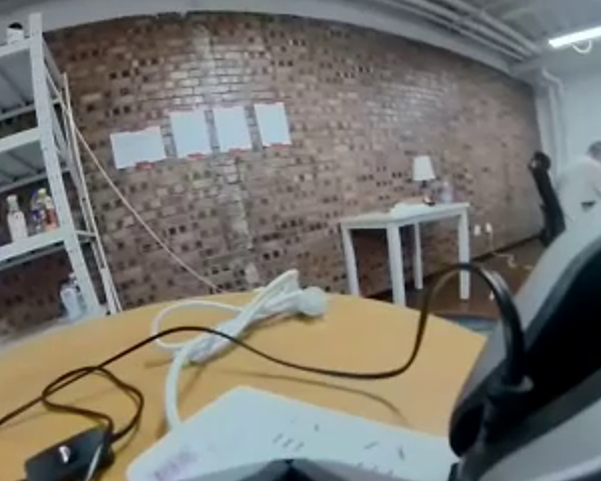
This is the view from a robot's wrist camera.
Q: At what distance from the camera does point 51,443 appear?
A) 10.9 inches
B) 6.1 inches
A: B
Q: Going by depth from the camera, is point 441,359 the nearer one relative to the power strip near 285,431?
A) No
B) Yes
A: A
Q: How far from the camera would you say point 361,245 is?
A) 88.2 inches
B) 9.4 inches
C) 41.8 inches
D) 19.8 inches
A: A
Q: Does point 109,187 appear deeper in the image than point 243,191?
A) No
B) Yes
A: A
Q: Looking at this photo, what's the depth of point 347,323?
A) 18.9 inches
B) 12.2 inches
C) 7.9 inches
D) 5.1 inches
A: B
